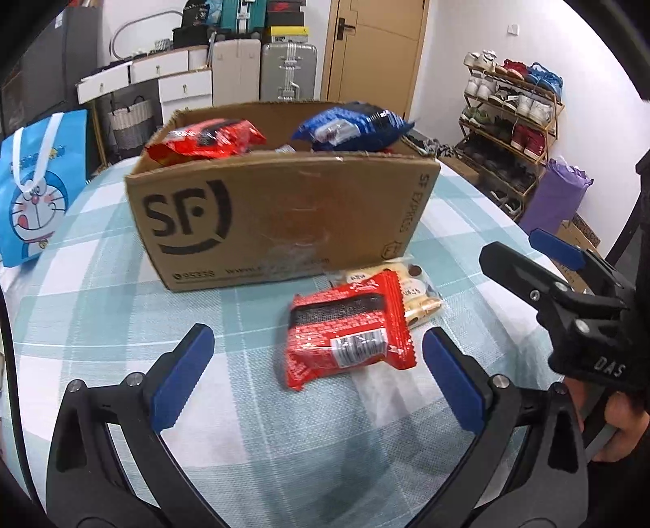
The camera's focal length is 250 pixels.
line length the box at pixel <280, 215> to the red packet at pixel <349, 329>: 10.0 cm
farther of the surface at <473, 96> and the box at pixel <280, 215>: the surface at <473, 96>
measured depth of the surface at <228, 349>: 20.1 cm
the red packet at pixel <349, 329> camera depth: 17.4 cm
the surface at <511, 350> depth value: 20.1 cm
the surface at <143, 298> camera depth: 22.5 cm
